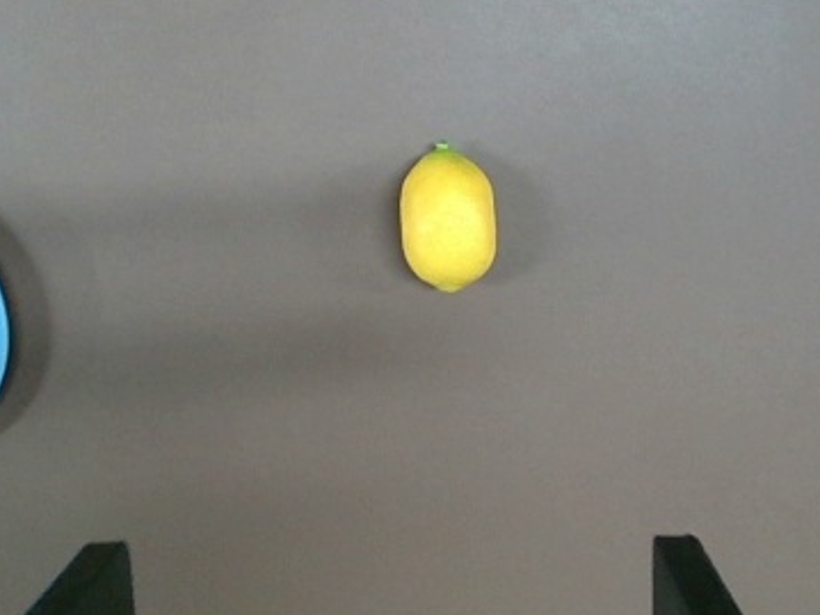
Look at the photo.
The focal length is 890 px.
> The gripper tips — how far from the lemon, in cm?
37.3
